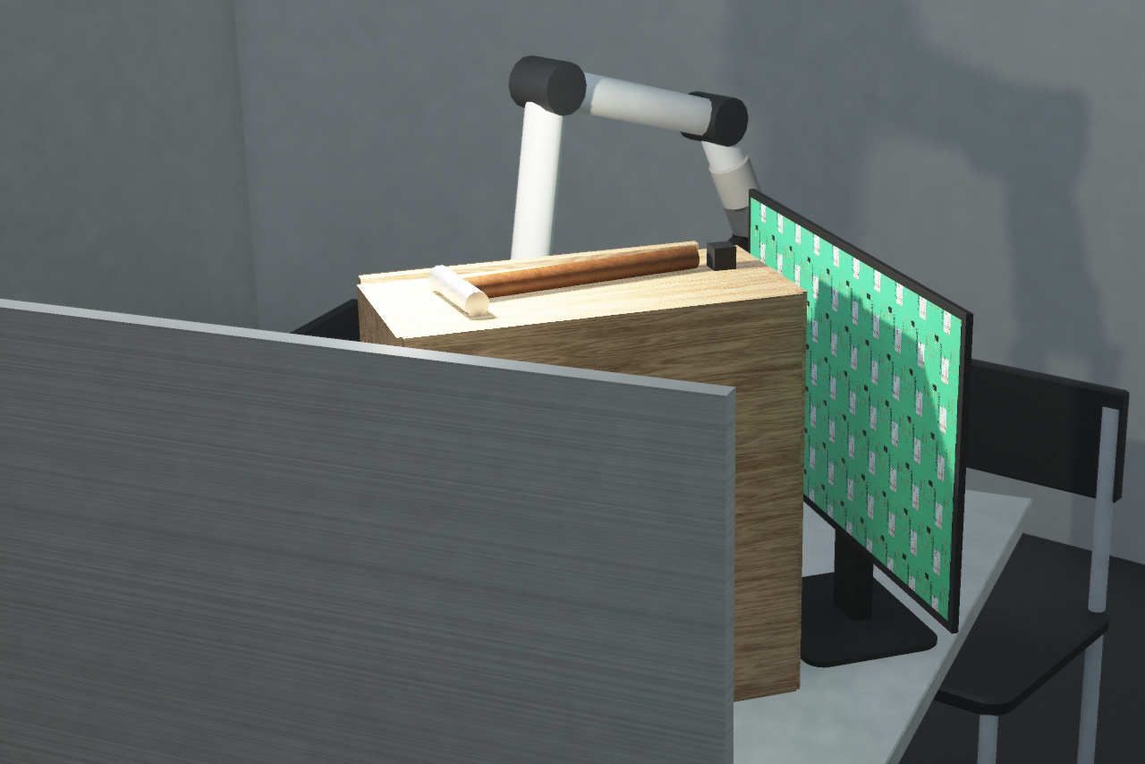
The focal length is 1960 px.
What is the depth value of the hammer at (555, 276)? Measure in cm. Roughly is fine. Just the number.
206
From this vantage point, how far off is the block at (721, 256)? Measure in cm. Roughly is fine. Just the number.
213
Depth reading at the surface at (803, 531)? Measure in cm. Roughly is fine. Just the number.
262
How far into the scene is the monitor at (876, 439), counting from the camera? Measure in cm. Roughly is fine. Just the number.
219
